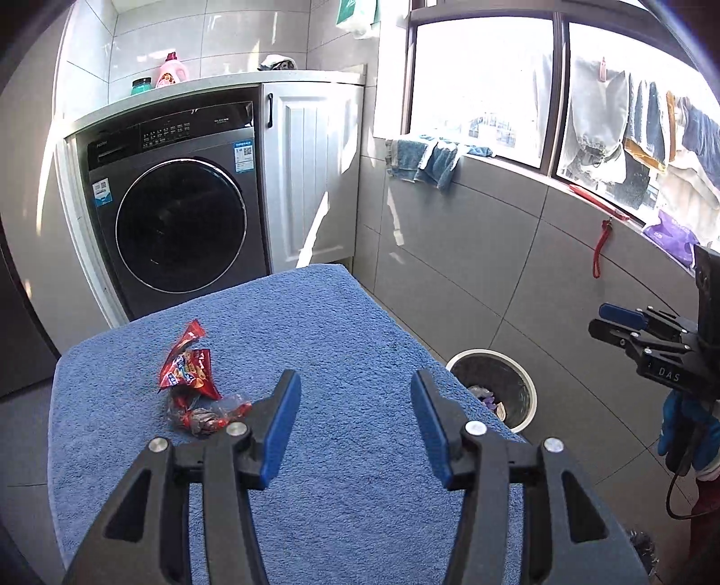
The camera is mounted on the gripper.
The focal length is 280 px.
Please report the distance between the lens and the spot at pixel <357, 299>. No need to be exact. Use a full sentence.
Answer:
The distance from the camera to the spot at pixel <357, 299> is 0.45 m.
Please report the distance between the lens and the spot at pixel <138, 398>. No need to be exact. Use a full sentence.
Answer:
The distance from the camera to the spot at pixel <138, 398> is 0.27 m.
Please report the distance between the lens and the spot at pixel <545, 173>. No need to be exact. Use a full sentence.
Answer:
The distance from the camera to the spot at pixel <545, 173> is 0.56 m.
